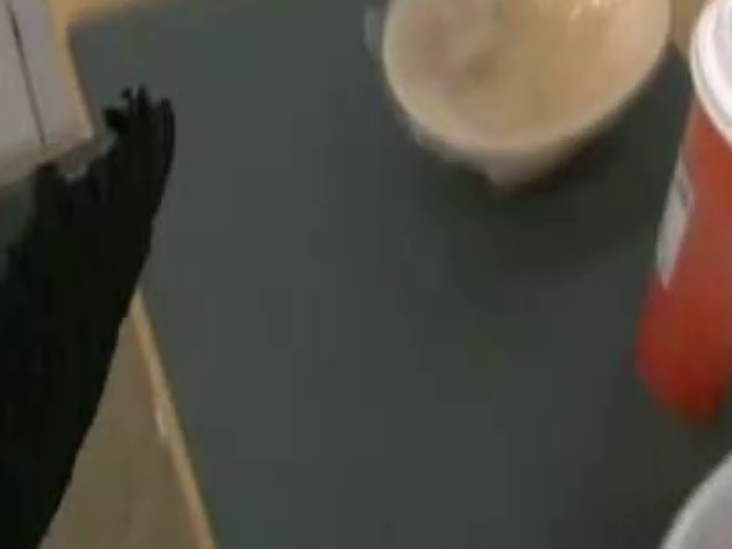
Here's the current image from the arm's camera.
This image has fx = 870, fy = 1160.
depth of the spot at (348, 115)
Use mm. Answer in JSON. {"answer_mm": 575}
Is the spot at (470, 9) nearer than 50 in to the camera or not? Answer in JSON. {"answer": true}
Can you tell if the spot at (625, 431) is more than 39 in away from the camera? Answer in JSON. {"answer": false}
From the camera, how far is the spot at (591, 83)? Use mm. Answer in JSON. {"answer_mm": 551}
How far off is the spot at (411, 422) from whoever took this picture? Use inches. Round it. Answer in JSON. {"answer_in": 19}
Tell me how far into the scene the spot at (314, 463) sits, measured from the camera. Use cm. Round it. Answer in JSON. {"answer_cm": 47}
